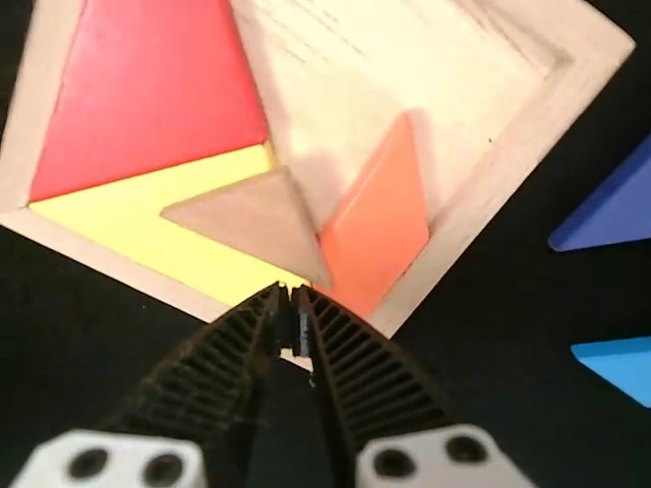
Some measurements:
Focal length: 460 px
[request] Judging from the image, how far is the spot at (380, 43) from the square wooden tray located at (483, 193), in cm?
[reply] approx. 4.6 cm
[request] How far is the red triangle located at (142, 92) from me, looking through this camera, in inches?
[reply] approx. 4.4 in
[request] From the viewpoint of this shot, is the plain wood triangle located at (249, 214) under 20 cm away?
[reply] yes
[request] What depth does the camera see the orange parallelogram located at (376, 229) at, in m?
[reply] approx. 0.126 m
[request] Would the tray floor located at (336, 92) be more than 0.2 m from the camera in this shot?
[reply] no
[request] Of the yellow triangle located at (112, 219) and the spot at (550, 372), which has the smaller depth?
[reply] the yellow triangle located at (112, 219)
